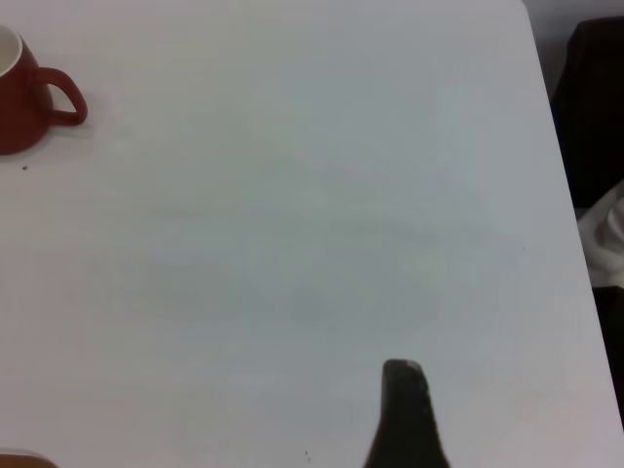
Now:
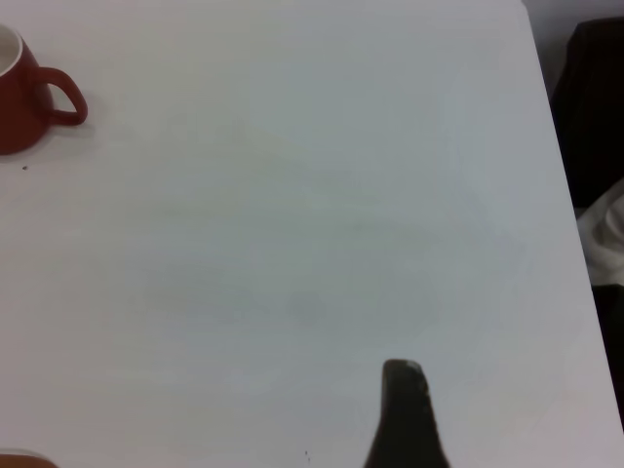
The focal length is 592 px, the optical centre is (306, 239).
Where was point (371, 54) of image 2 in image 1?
[371, 54]
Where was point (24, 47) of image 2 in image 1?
[24, 47]
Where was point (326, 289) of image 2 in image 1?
[325, 289]
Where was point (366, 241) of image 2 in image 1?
[365, 241]
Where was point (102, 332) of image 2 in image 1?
[102, 332]
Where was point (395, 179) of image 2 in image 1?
[394, 179]
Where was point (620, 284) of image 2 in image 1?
[619, 285]
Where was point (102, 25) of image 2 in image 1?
[102, 26]
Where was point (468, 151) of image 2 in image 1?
[468, 151]
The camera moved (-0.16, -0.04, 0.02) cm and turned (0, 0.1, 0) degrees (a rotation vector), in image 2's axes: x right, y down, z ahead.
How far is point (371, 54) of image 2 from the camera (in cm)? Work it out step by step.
Match in image 1: (371, 54)
Lens distortion: small
Without the rotation = (371, 54) rotated by (0, -0.1, 0) degrees = (370, 54)
Shift in x = 370 - 371 = -1 px, too small to triangulate
Estimated depth ~ 67.7 cm
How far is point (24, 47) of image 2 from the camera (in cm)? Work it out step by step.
Match in image 1: (24, 47)
Lens distortion: small
Without the rotation = (24, 47) rotated by (0, -0.1, 0) degrees = (23, 47)
Shift in x = 23 - 24 = -1 px, too small to triangulate
Estimated depth ~ 50.0 cm
